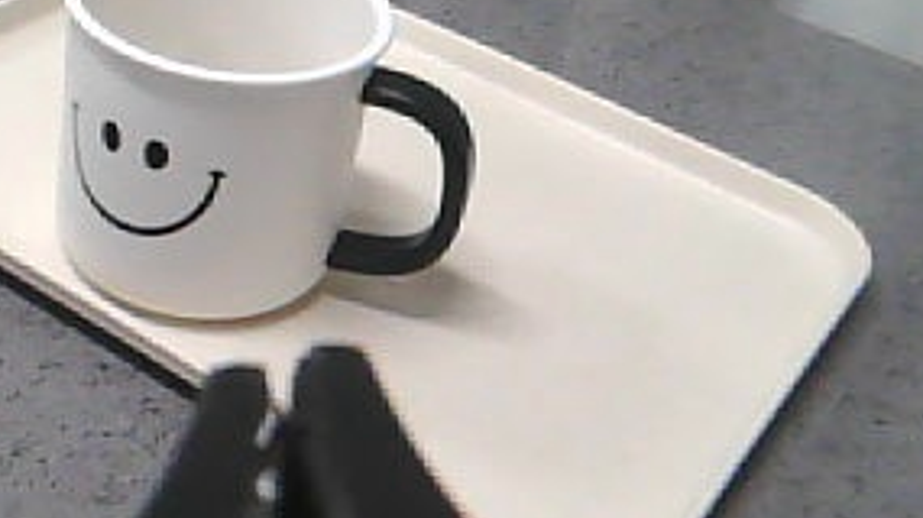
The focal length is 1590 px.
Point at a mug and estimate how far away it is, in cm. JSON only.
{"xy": [225, 46], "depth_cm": 49.6}
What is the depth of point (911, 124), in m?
0.627
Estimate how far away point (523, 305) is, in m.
0.487
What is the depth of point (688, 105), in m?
0.616
